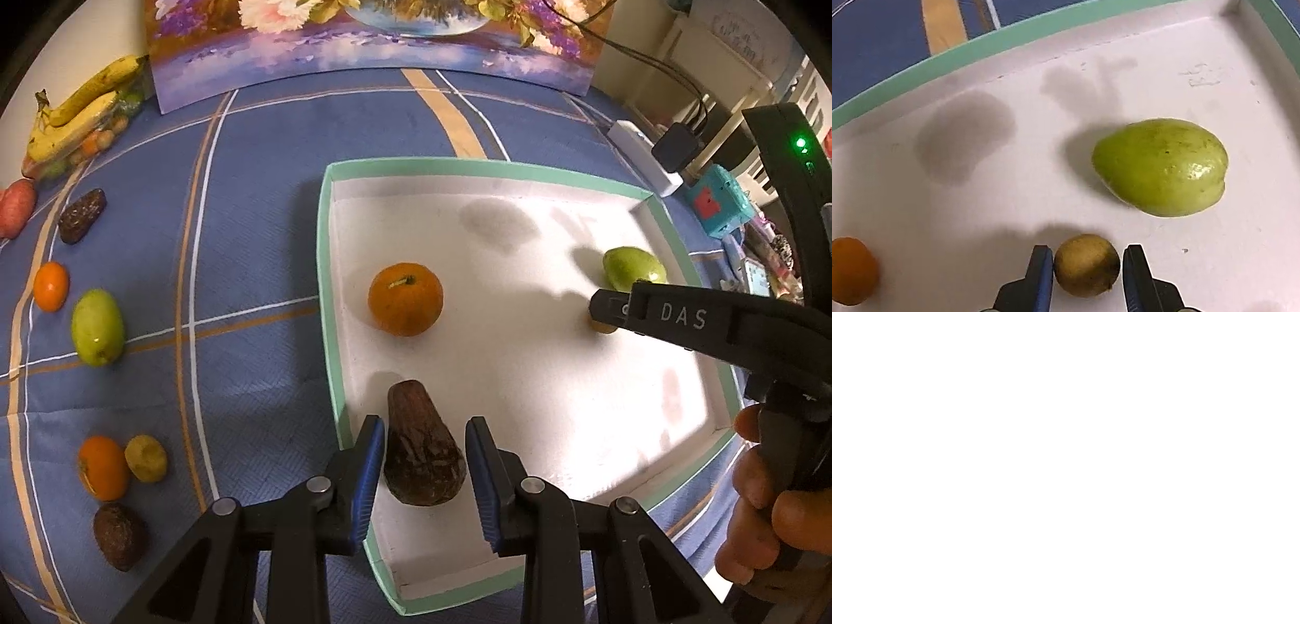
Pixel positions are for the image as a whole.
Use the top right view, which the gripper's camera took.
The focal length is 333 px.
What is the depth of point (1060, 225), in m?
0.145
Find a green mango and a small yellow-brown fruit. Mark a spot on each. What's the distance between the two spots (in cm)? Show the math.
Green mango: at (1160, 166), depth: about 11.3 cm
Small yellow-brown fruit: at (1088, 272), depth: about 11.6 cm
Difference across the image: about 4.6 cm
Depth difference = 11.6 - 11.3 = 0.3 cm
Straight-line distance = sqrt(difference across the image^2 + depth difference^2) = sqrt(4.6^2 + 0.3^2) = 4.6 cm
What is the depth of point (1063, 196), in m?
0.149
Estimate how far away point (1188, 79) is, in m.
0.159
